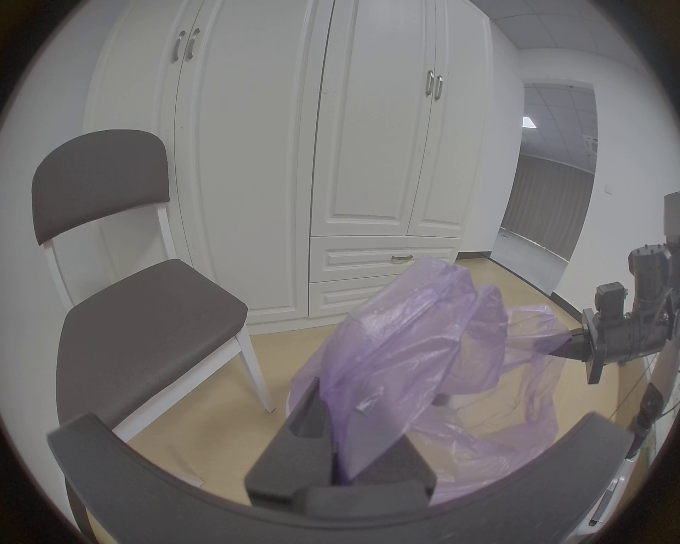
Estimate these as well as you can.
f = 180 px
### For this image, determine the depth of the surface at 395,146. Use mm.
about 525 millimetres

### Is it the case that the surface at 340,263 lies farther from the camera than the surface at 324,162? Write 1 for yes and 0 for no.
1

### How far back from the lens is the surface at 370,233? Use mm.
about 665 millimetres

